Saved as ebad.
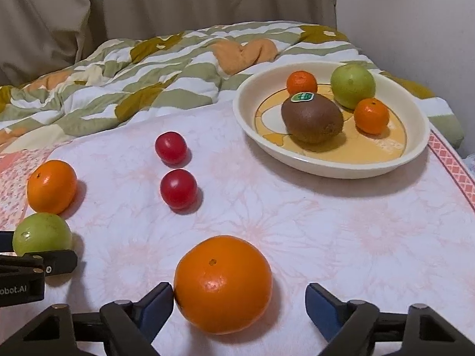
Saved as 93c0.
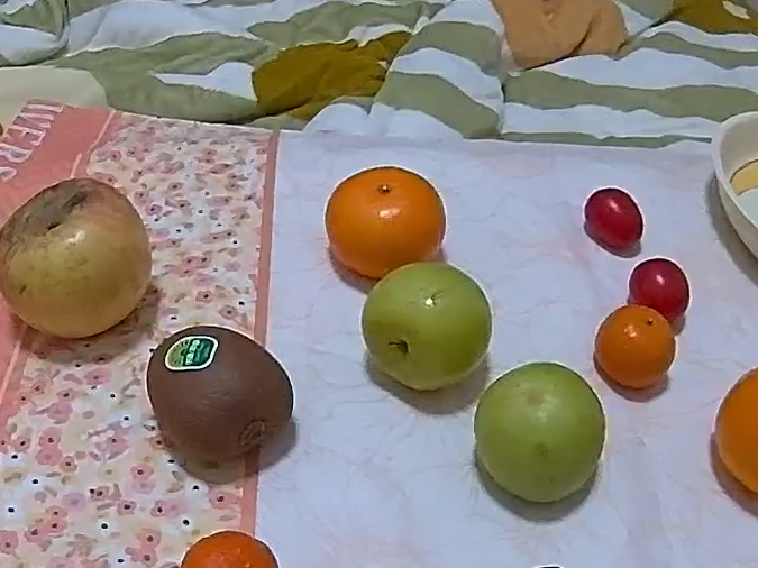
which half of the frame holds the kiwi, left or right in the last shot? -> left
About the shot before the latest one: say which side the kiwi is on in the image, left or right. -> right
